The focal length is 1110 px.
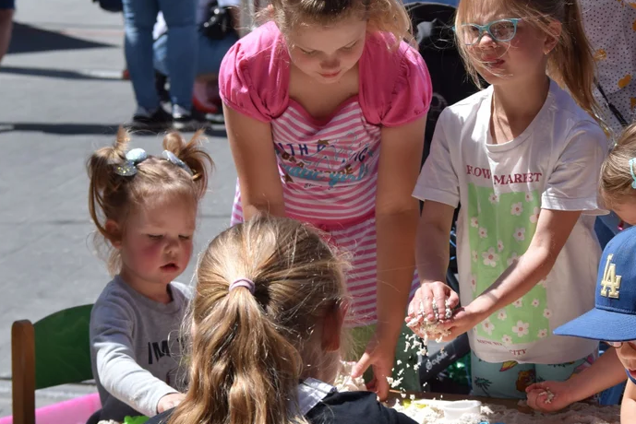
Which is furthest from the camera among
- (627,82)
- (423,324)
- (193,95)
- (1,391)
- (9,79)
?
(9,79)

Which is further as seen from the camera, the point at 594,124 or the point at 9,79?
the point at 9,79

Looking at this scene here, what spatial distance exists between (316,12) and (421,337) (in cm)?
85

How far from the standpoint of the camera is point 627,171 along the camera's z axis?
2.41 meters

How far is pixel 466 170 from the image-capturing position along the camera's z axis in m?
2.74

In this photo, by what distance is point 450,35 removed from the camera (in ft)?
11.6

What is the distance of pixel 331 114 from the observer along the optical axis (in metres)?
2.82

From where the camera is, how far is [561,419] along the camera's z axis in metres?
2.55

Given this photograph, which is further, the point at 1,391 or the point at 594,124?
the point at 1,391

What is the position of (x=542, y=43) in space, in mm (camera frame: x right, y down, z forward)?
(528, -397, 2608)

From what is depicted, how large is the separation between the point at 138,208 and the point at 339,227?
527mm

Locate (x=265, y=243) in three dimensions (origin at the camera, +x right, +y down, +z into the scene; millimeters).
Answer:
(-81, 49, 1720)

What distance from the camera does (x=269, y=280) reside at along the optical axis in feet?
5.51

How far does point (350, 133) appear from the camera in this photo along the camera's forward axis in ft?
9.16

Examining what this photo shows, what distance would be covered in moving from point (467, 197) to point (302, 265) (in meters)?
1.12

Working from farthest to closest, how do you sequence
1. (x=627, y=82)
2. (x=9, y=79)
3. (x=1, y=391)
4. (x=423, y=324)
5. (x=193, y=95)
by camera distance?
(x=9, y=79), (x=193, y=95), (x=1, y=391), (x=627, y=82), (x=423, y=324)

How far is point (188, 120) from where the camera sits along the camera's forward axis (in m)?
7.15

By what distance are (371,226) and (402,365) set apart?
38 cm

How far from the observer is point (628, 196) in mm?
2435

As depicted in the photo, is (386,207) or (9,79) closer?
(386,207)

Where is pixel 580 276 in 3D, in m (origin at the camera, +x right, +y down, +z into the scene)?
(0.65, 0.16, 2.72)

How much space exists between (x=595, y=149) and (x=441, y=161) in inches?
15.0

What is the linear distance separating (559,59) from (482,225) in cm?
45
